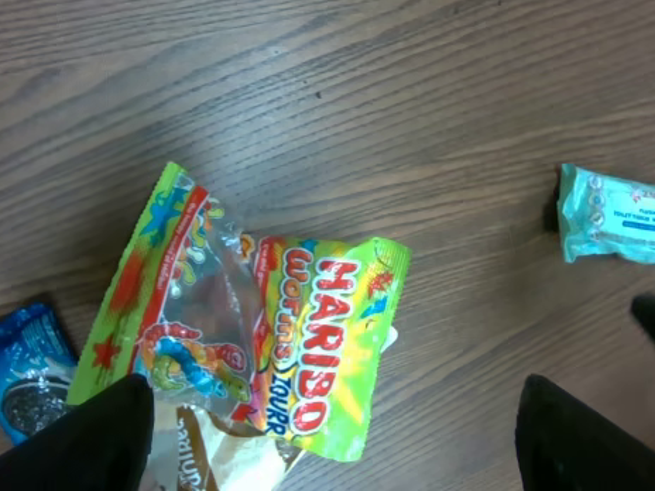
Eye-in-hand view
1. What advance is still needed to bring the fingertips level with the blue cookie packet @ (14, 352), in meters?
0.146 meters
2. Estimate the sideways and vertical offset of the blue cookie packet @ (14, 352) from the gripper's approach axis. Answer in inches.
7.5 inches to the left; 4.4 inches down
